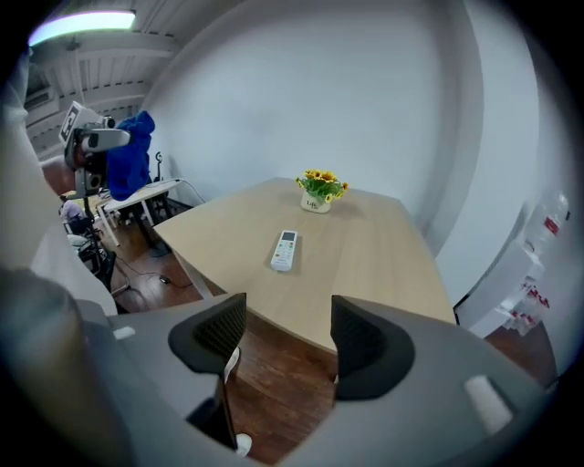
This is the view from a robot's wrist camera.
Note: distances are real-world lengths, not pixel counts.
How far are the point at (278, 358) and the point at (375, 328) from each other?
Roughly 85.7 cm.
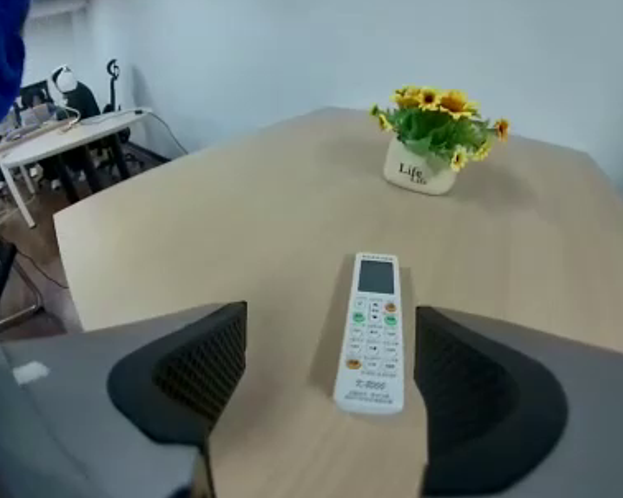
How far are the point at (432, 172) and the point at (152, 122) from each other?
Roughly 244.5 cm.
